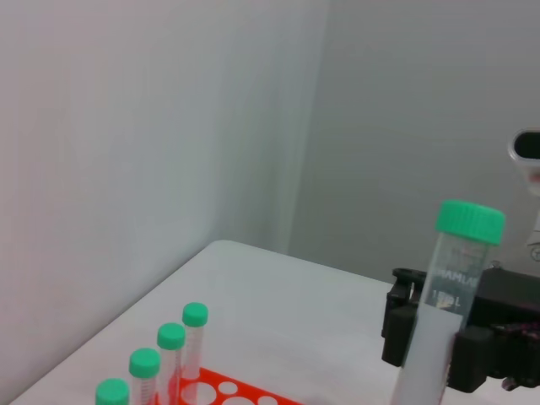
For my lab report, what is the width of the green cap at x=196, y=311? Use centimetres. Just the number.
2.4
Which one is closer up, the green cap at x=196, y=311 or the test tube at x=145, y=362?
test tube
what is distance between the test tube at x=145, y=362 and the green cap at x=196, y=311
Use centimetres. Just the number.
8.8
